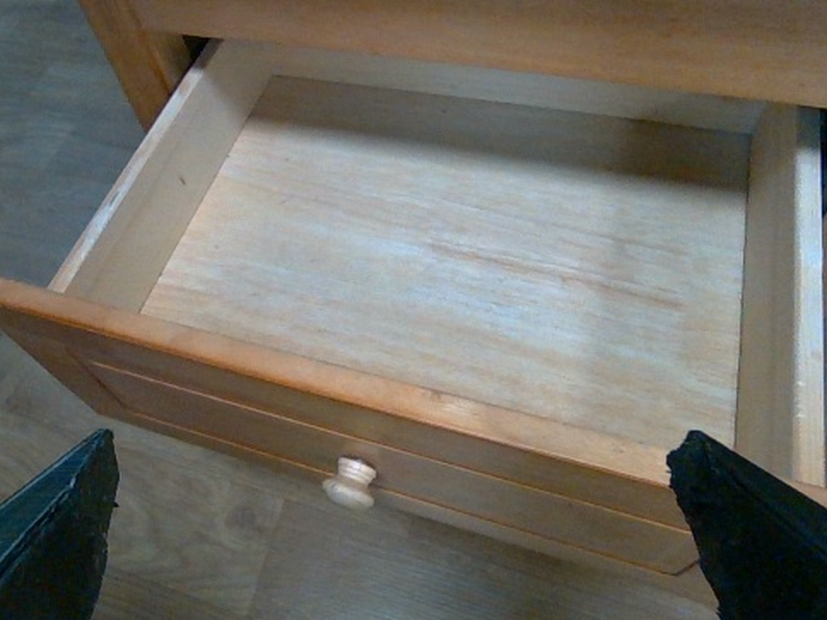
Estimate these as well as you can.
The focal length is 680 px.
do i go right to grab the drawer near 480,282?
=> Yes.
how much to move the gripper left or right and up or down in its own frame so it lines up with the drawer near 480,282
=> Right: 3.1in, down: 4.8in.
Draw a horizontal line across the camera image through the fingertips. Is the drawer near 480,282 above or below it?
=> Above.
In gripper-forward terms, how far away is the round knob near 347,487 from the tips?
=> 5.7in.
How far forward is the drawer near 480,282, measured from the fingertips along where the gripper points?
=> 10.6in.
